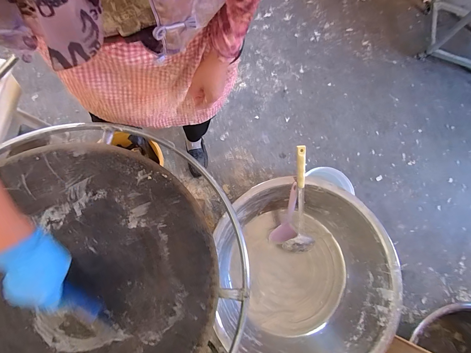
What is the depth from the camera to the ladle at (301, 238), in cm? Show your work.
Edge pixels: (305, 146), (290, 251)
Actual span across the line of sight ≈ 33.1 cm
Apparent span = √((305 − 290)² + (251 − 146)²) = 106 px
Focal length ≈ 250 px
Distance = focal length × actual span ÷ apparent span = 250 × 33.1 ÷ 106 = 78.1 cm
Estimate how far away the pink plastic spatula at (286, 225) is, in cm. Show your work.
Edge pixels: (296, 182), (269, 241)
Actual span across the line of sight ≈ 21.1 cm
Apparent span = √((296 − 269)² + (241 − 182)²) = 65 px
Distance = focal length × actual span ÷ apparent span = 250 × 21.1 ÷ 65 = 81.2 cm
